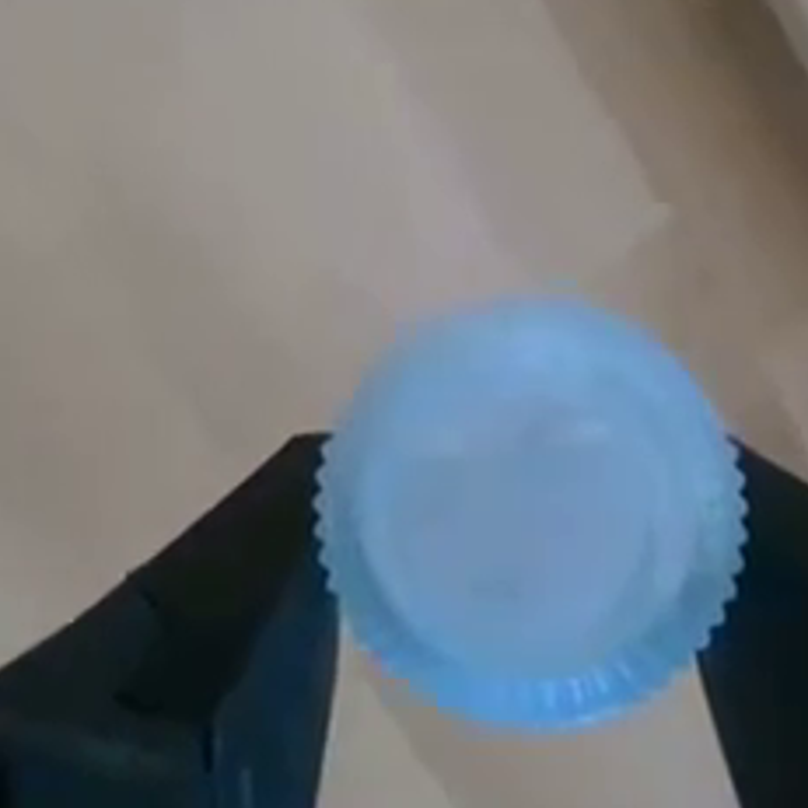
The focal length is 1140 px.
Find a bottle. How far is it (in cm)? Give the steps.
Pixel: (529, 480)
Edge pixels: (531, 302), (531, 729)
Span in pixels = 729 − 302 = 427 px
Physical span ≈ 3.1 cm
Depth = focal length × physical span / span in pixels = 1140 × 3.1 / 427 = 8.3 cm
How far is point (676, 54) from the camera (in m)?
0.321
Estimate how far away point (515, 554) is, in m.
0.080
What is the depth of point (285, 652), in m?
0.074
